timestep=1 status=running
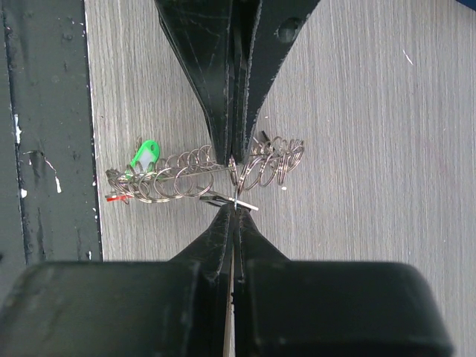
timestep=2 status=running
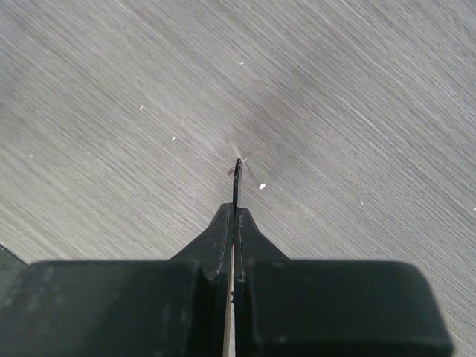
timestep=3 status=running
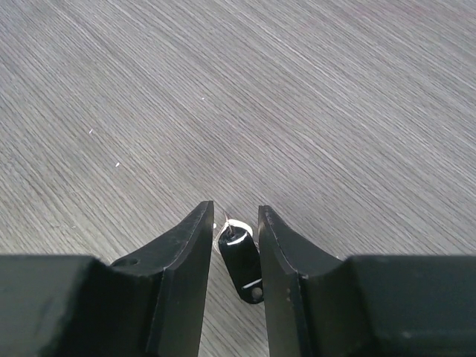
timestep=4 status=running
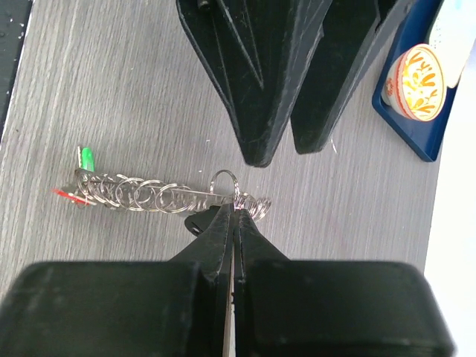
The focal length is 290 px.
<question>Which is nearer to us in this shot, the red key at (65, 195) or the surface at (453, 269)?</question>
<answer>red key at (65, 195)</answer>
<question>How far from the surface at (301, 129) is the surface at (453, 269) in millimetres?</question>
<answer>606</answer>
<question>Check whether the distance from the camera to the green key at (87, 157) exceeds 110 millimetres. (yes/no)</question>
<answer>yes</answer>
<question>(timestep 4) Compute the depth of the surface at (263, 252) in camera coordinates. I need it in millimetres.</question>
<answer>86</answer>
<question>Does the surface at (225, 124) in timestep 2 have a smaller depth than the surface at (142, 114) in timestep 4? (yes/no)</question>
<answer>yes</answer>
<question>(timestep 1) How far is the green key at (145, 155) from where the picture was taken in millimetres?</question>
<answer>272</answer>
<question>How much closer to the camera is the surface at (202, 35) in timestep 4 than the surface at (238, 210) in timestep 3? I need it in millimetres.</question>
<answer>69</answer>
